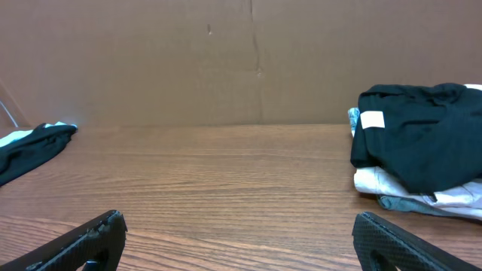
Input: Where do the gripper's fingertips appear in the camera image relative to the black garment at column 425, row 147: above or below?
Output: below
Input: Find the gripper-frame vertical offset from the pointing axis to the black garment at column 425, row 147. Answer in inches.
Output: 2.4 down
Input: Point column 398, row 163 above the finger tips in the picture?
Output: yes
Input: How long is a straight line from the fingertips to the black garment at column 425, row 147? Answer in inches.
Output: 11.6
